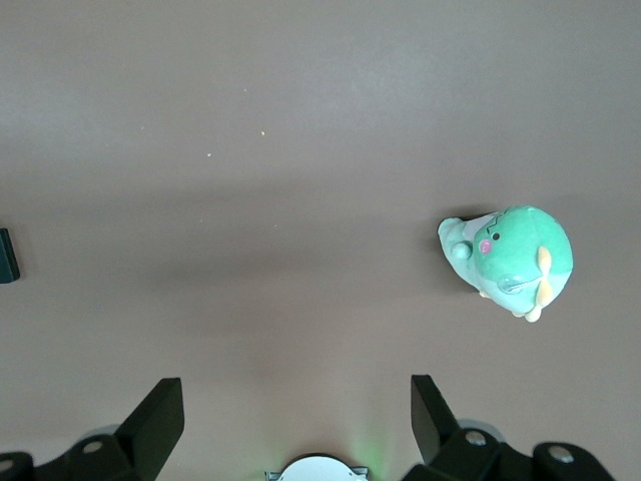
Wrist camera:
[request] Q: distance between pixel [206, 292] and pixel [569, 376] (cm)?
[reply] 62.0 centimetres
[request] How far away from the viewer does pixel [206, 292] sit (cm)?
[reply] 60.7 centimetres
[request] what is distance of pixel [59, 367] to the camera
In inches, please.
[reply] 25.3 inches
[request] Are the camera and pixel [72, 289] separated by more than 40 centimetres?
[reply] yes
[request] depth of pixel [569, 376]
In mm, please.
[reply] 651 millimetres
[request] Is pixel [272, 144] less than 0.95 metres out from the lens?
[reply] yes
